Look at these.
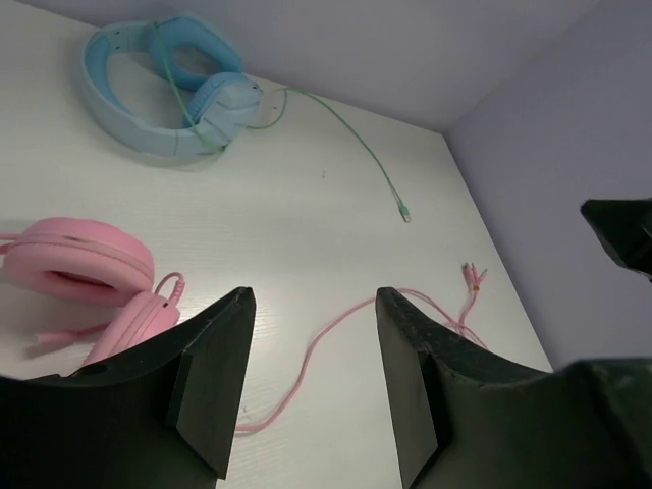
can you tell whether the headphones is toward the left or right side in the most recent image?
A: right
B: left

B

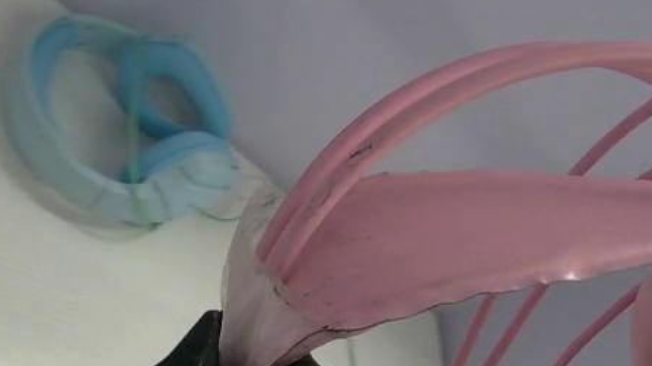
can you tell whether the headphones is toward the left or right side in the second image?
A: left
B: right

A

